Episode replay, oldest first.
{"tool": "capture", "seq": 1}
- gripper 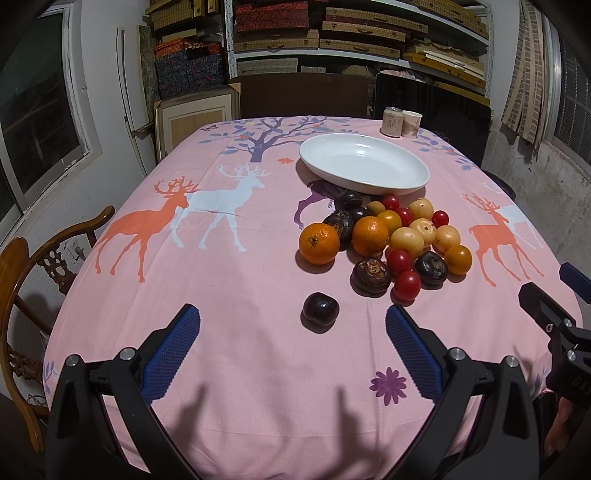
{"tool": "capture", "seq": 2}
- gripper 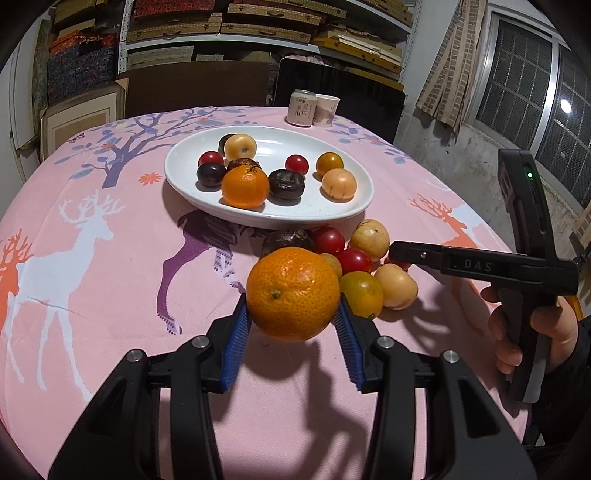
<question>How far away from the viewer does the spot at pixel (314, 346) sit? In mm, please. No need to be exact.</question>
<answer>144 mm</answer>
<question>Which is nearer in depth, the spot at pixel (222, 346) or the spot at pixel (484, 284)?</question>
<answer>The spot at pixel (222, 346)</answer>
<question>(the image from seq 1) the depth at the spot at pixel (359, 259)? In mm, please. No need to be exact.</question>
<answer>259 mm</answer>
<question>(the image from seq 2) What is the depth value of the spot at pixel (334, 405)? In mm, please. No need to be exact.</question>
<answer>115 mm</answer>
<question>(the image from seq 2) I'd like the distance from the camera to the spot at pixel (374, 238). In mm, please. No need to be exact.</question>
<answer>188 mm</answer>
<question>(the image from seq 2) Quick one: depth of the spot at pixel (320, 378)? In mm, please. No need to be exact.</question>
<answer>128 mm</answer>
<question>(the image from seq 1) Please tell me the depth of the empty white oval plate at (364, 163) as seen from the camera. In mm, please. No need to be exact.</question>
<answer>432 mm</answer>
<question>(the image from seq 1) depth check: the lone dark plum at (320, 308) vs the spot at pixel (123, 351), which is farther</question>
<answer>The lone dark plum at (320, 308)</answer>
